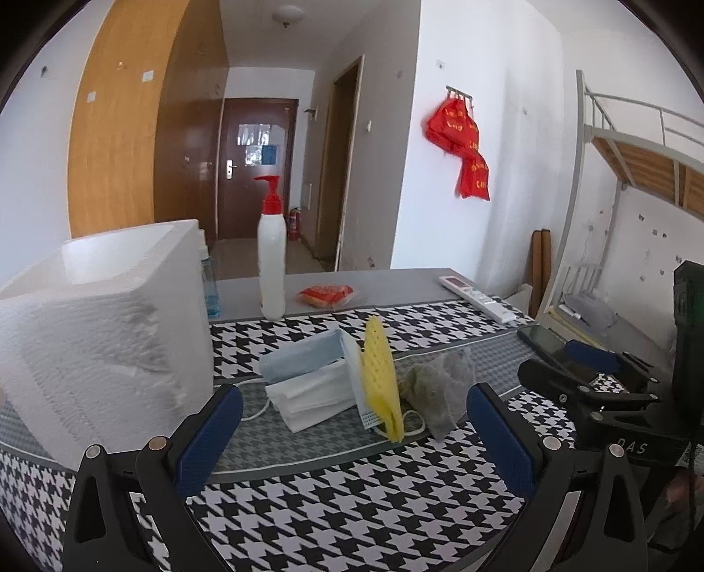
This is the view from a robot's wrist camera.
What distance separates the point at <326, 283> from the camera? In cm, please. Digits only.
51.0

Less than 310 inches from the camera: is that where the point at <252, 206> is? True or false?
true

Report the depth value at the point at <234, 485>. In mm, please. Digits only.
159

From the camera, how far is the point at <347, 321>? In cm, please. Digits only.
39.5

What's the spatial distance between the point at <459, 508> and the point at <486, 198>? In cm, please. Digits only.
168.7

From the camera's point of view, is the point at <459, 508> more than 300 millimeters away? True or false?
false

